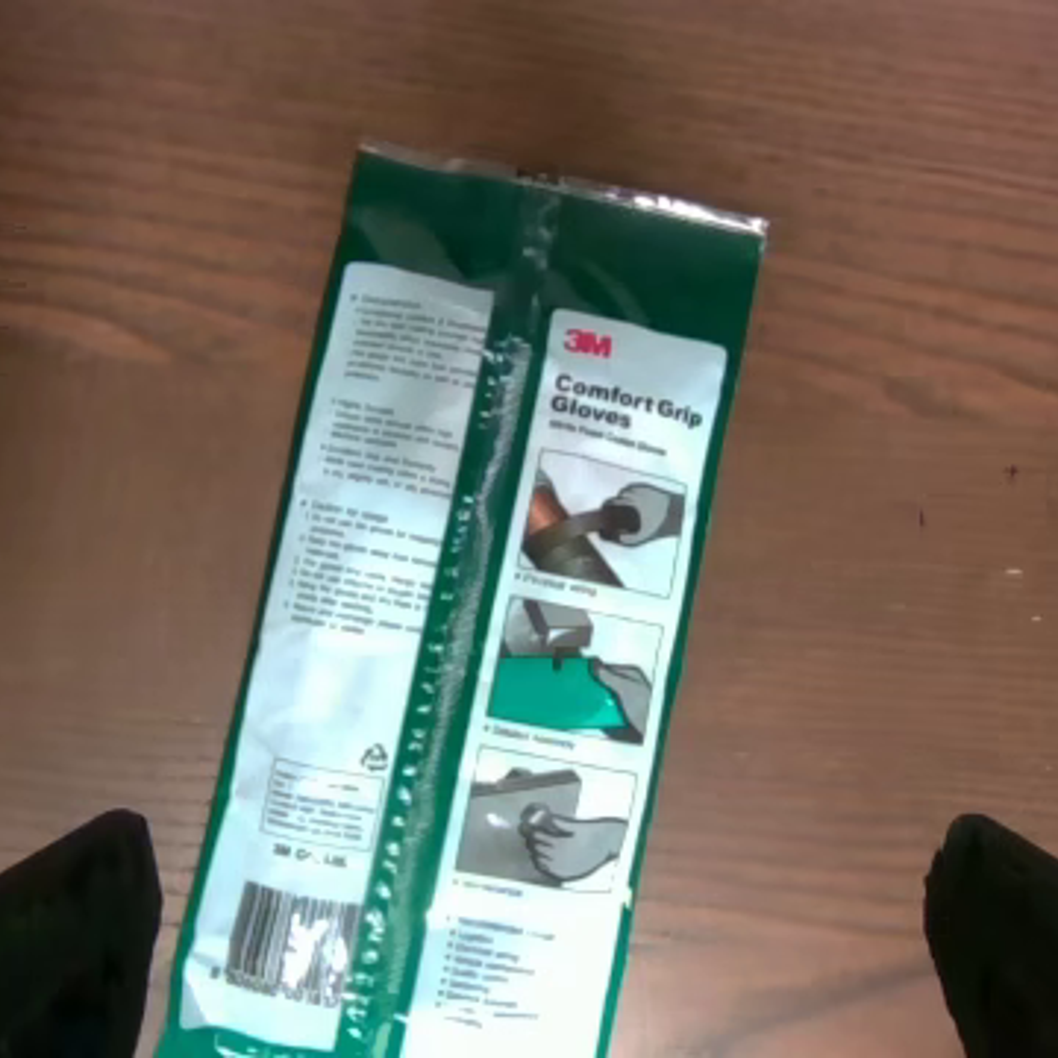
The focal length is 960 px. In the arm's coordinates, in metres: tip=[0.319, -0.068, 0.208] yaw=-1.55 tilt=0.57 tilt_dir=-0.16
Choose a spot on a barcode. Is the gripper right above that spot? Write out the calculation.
Barcode: pixel (289, 936)
Spot straight below the gripper: (458, 707)
Gap right in the image ≈ -0.047 m
Gap up in the image ≈ -0.066 m
Image right, in the arm's axes = (cos(yaw), sin(yaw)) = (cos(-1.55), sin(-1.55)) = (0.021, -1.000)
Image up, in the arm's axes = (-sin(yaw), cos(yaw)) = (1.000, 0.021)
Move = gap right * image right + gap up * image up = -0.047 * (0.021, -1.000) + (-0.066) * (1.000, 0.021) = (-0.067, 0.046) m
Goal = tip + move = (0.319, -0.068) + (-0.067, 0.046) = (0.252, -0.022) m
Distance to move = sqrt((-0.067)^2 + 0.046^2) = 0.081 m
Lined up (within 0.02 m)? 0.081 >= 0.02, so no
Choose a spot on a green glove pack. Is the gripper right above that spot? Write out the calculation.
Green glove pack: pixel (407, 924)
Spot straight below the gripper: (458, 707)
Gap right in the image ≈ -0.013 m
Gap up in the image ≈ -0.064 m
Image right, in the arm's axes = (cos(yaw), sin(yaw)) = (cos(-1.55), sin(-1.55)) = (0.021, -1.000)
Image up, in the arm's axes = (-sin(yaw), cos(yaw)) = (1.000, 0.021)
Move = gap right * image right + gap up * image up = -0.013 * (0.021, -1.000) + (-0.064) * (1.000, 0.021) = (-0.064, 0.012) m
Goal = tip + move = (0.319, -0.068) + (-0.064, 0.012) = (0.255, -0.056) m
Distance to move = sqrt((-0.064)^2 + 0.012^2) = 0.065 m
Lined up (within 0.02 m)? 0.065 >= 0.02, so no
